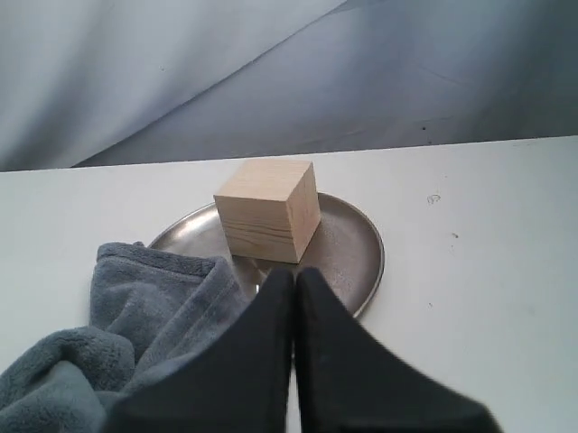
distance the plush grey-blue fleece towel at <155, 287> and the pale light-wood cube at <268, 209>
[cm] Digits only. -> 13.3
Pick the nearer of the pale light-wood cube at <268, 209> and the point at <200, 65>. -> pale light-wood cube at <268, 209>
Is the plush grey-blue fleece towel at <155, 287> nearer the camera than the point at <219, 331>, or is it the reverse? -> point at <219, 331>
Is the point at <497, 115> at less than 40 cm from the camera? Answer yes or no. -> no
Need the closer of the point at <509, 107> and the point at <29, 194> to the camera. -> point at <29, 194>
